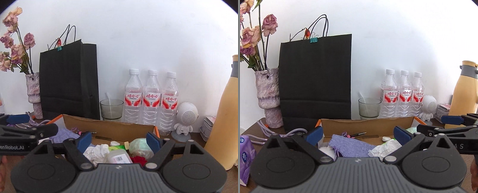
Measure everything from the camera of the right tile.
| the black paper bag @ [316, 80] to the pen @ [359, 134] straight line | 21.0 cm |
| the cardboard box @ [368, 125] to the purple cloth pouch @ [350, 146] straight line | 10.9 cm |
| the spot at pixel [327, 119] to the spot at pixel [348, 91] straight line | 10.6 cm |
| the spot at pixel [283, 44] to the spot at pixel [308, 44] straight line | 9.7 cm |
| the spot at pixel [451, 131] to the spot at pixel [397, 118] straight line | 24.8 cm |
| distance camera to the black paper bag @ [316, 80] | 31.1 cm |
